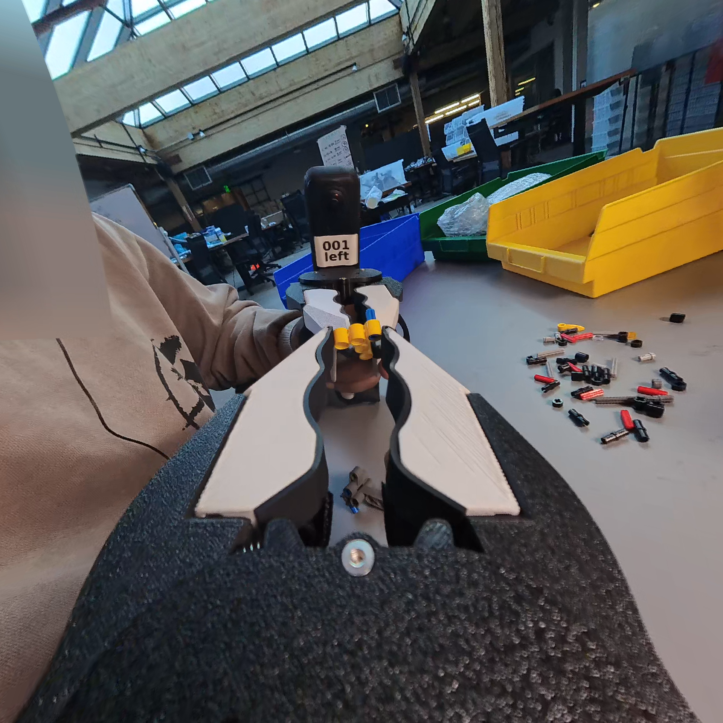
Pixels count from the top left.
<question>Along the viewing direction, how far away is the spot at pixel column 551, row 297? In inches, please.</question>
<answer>I'd estimate 15.1 inches.</answer>
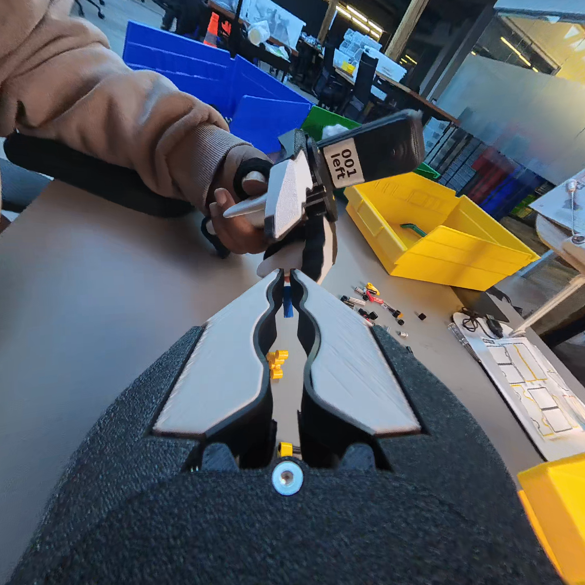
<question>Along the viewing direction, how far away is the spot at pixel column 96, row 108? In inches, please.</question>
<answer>I'd estimate 9.9 inches.</answer>
